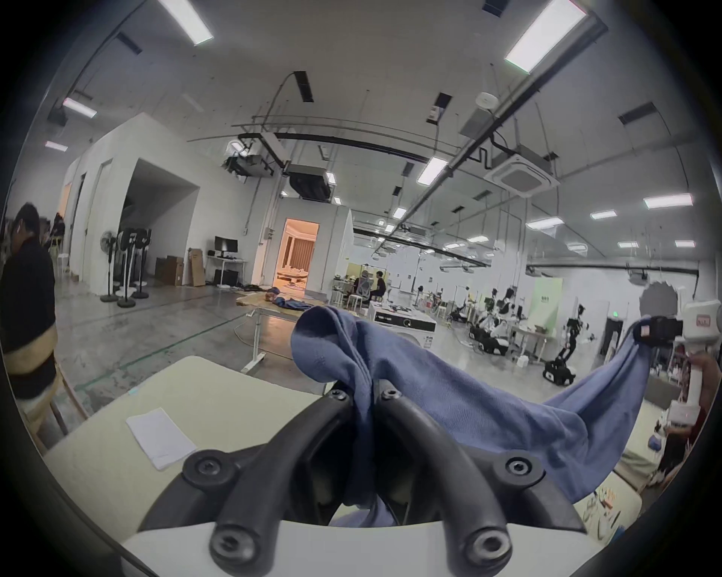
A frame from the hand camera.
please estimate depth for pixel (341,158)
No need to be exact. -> It's 7.0 m away.
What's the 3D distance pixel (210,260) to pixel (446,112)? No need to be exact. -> I get 7.0 m.
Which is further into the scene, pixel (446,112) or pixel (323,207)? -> Farther: pixel (323,207)
